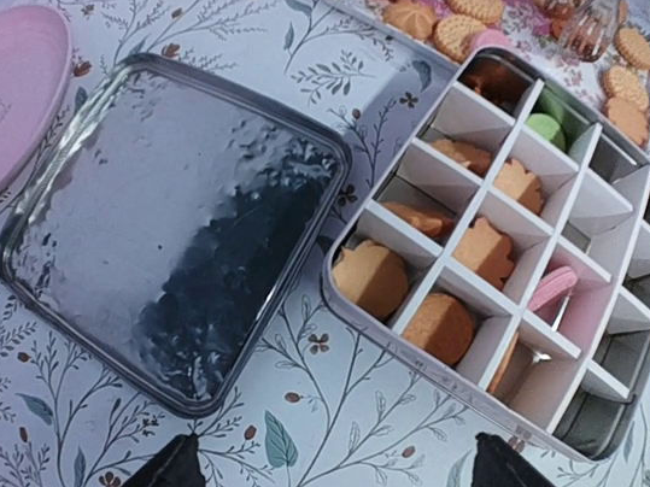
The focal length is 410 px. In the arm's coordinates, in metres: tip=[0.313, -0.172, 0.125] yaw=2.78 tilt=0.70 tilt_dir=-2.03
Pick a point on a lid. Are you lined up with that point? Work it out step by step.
Lid: at (164, 227)
Spot straight below the gripper: (321, 402)
Error right in the image ≈ -0.092 m
Error up in the image ≈ 0.097 m
Image right, in the arm's axes = (cos(yaw), sin(yaw)) = (cos(2.78), sin(2.78)) = (-0.935, 0.354)
Image up, in the arm's axes = (-sin(yaw), cos(yaw)) = (-0.354, -0.935)
Move = error right × image right + error up × image up = -0.092 × (-0.935, 0.354) + 0.097 × (-0.354, -0.935) = (0.052, -0.123) m
New position = tip + move = (0.313, -0.172) + (0.052, -0.123) = (0.365, -0.295) m
Length of the move = √(0.052² + (-0.123)²) = 0.134 m
Lined up (within 0.02 m)? 0.134 ≥ 0.02, so no
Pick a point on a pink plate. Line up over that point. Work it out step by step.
Pink plate: at (15, 58)
Spot straight below the gripper: (321, 402)
Error right in the image ≈ -0.263 m
Error up in the image ≈ 0.247 m
Image right, in the arm's axes = (cos(yaw), sin(yaw)) = (cos(2.78), sin(2.78)) = (-0.935, 0.354)
Image up, in the arm's axes = (-sin(yaw), cos(yaw)) = (-0.354, -0.935)
Move = error right × image right + error up × image up = -0.263 × (-0.935, 0.354) + 0.247 × (-0.354, -0.935) = (0.158, -0.324) m
New position = tip + move = (0.313, -0.172) + (0.158, -0.324) = (0.471, -0.496) m
Length of the move = √(0.158² + (-0.324)²) = 0.360 m
Already lined up (within 0.02 m)? 0.360 ≥ 0.02, so no
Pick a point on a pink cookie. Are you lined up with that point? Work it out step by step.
Pink cookie: at (552, 287)
Spot straight below the gripper: (321, 402)
Error right in the image ≈ 0.115 m
Error up in the image ≈ 0.055 m
Image right, in the arm's axes = (cos(yaw), sin(yaw)) = (cos(2.78), sin(2.78)) = (-0.935, 0.354)
Image up, in the arm's axes = (-sin(yaw), cos(yaw)) = (-0.354, -0.935)
Move = error right × image right + error up × image up = 0.115 × (-0.935, 0.354) + 0.055 × (-0.354, -0.935) = (-0.127, -0.011) m
New position = tip + move = (0.313, -0.172) + (-0.127, -0.011) = (0.186, -0.183) m
Length of the move = √((-0.127)² + (-0.011)²) = 0.127 m
Lined up (within 0.02 m)? 0.127 ≥ 0.02, so no
